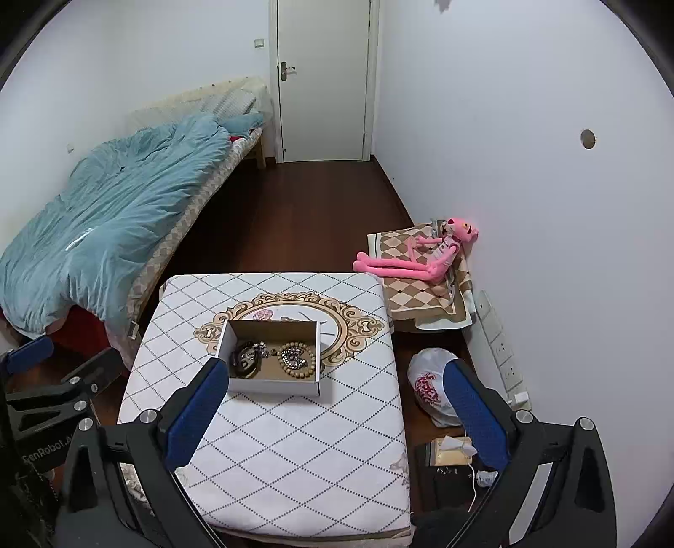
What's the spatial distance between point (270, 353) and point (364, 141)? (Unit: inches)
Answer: approx. 93.1 inches
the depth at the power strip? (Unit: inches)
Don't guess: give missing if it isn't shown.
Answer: approx. 26.8 inches
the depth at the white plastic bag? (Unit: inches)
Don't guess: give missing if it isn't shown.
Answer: approx. 27.5 inches
